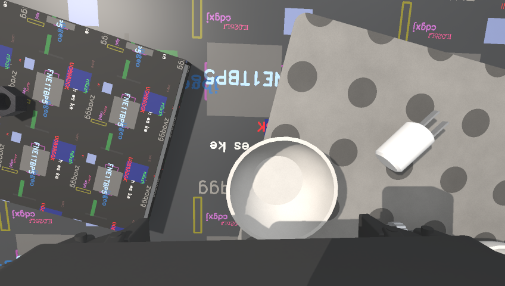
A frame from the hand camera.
How far should I advance the hand so its fingertips are level with the plug?
[a] 15 centimeters
[b] 26 centimeters
[c] 47 centimeters
[d] 8 centimeters
[d] 8 centimeters
Find the left/right offset of the book relative to the tips of the gripper.
[a] left by 13 centimeters
[b] right by 13 centimeters
[a] left by 13 centimeters
How long is a straight line from the fingertips to the nut?
[a] 31 centimeters
[b] 50 centimeters
[c] 20 centimeters
[c] 20 centimeters
How far off is the book from whoever took this picture?
[a] 37 centimeters
[b] 69 centimeters
[c] 20 centimeters
[c] 20 centimeters
What lateral correction lines the TCP up with the plug?
[a] right by 13 centimeters
[b] left by 13 centimeters
[a] right by 13 centimeters
In the eye-in-hand camera, how far vertically is the book from the gripper's approach line?
[a] down by 5 centimeters
[b] up by 5 centimeters
[b] up by 5 centimeters
After a 5 centimeters push forward along its pointing axis, is the end effector still shy of the bowl located at (281, 189)?
[a] Yes
[b] No
[a] Yes
How far is the surface at (217, 161) beyond where the jaws currently end, along the gripper axis?
[a] 10 centimeters
[b] 5 centimeters
[a] 10 centimeters
